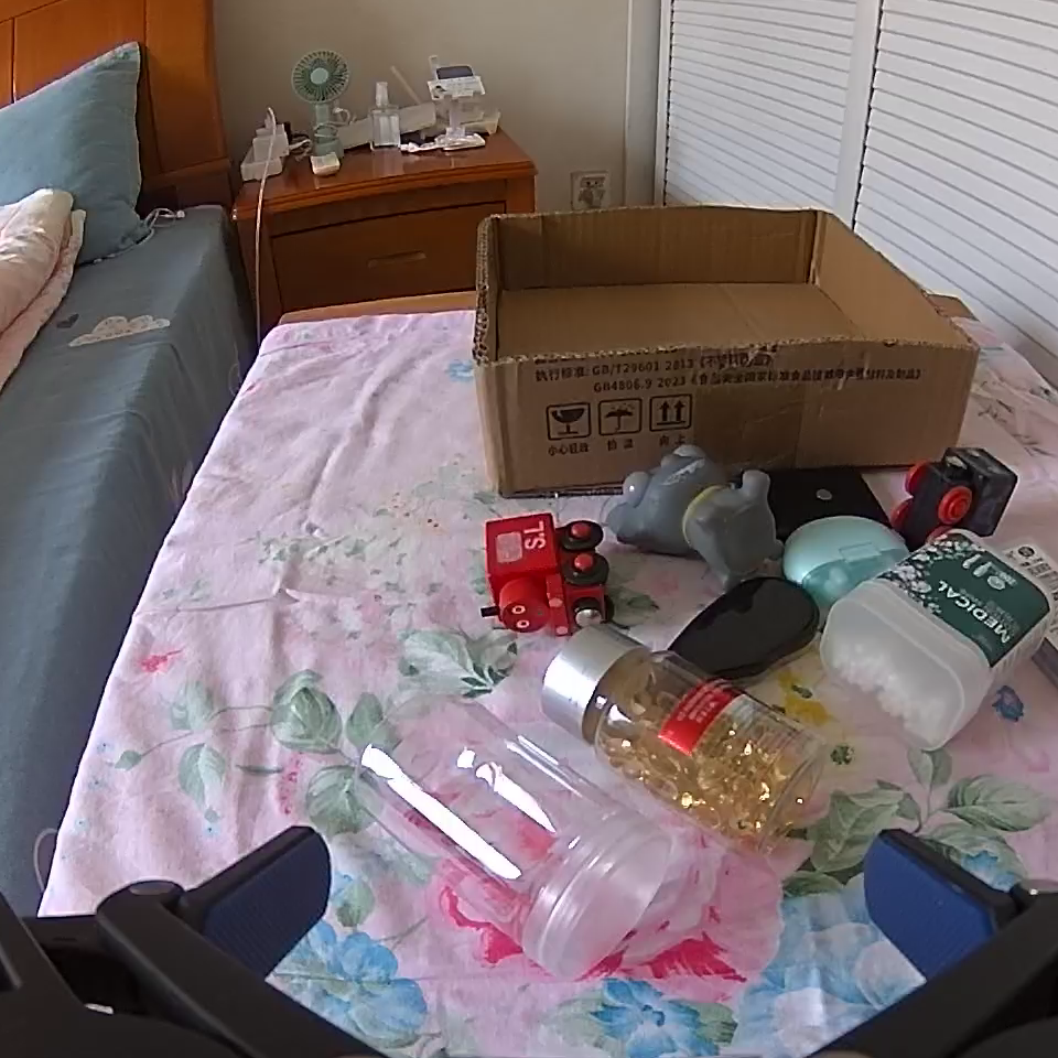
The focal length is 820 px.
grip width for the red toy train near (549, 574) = 4.9 centimeters.
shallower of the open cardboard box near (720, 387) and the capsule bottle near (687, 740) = The capsule bottle.
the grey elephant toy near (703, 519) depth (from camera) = 32.3 centimeters.
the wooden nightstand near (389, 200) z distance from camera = 109.2 centimeters.
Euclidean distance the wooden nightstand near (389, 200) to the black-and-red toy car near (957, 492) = 107.8 centimeters.
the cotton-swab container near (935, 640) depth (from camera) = 27.5 centimeters.
